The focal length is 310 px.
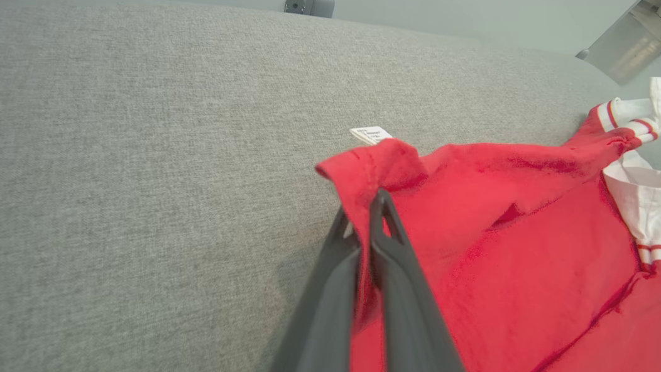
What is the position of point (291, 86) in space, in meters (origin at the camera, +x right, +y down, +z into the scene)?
(-0.025, -0.066, 0.205)

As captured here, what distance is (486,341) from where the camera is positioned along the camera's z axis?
0.148 m

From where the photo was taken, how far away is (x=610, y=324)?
16.8 centimetres

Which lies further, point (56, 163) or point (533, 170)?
point (533, 170)

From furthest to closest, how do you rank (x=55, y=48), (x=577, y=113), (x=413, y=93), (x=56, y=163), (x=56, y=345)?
(x=577, y=113)
(x=413, y=93)
(x=55, y=48)
(x=56, y=163)
(x=56, y=345)

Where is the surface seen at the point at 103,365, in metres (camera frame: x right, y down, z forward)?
(-0.079, 0.063, 0.110)

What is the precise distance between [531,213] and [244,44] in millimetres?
231

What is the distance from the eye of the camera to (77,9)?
19.0cm

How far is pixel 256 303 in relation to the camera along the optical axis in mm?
133

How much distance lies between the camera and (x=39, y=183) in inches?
5.26

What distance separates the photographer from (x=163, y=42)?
0.194 m

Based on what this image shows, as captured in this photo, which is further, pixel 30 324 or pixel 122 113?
pixel 122 113

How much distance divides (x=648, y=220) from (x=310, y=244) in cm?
26.9

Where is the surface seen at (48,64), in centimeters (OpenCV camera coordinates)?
(-14.7, -6.3, 16.3)

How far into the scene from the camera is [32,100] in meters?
0.151

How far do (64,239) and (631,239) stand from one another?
1.183ft

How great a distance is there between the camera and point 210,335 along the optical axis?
0.403 feet

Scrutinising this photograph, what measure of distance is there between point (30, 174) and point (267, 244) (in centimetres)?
10.3

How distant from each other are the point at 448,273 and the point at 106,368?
153 millimetres

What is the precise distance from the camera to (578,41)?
804 millimetres

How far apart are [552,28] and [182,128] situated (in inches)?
37.99

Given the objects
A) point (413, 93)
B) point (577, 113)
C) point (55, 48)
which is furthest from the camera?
point (577, 113)

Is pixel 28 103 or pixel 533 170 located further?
pixel 533 170
